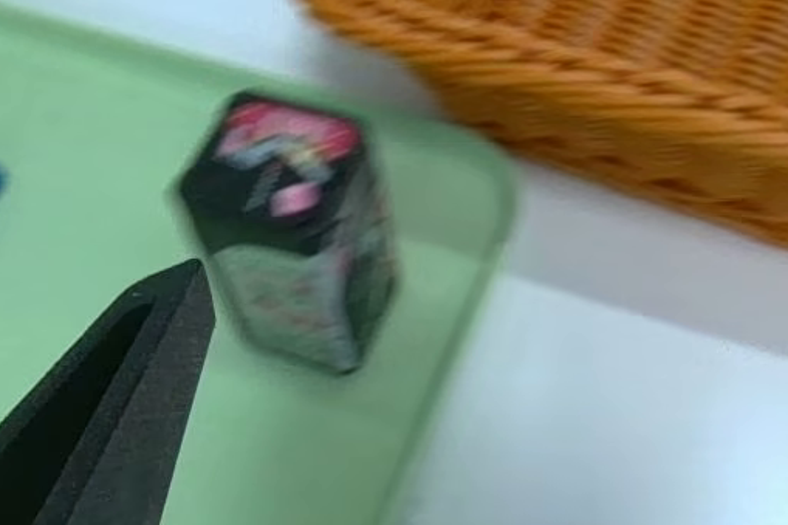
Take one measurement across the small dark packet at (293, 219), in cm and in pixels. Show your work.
True span ≈ 8.5 cm
Opposite edges: (241, 93), (355, 367)
Apparent span = √((355 - 241)² + (367 - 93)²) = 297 px
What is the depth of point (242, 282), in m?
0.275
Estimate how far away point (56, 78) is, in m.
0.377
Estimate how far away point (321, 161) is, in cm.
25.6
